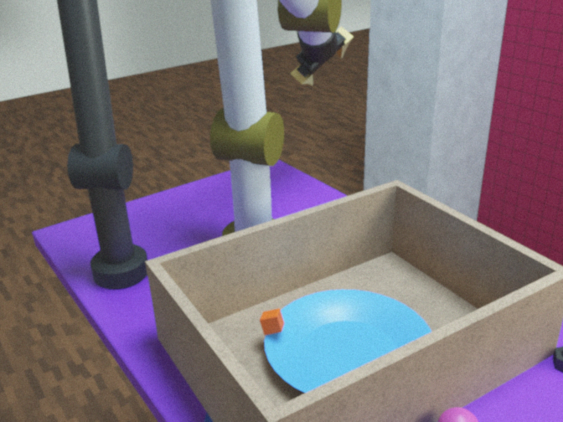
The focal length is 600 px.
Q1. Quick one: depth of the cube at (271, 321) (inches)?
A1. About 28.8 in.

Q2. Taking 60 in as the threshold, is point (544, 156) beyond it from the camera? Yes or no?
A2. Yes.

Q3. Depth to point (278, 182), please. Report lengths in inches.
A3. About 47.0 in.

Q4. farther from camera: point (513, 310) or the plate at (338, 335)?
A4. The plate at (338, 335).

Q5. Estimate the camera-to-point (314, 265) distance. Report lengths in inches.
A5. About 34.2 in.

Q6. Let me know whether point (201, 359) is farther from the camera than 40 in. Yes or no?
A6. No.

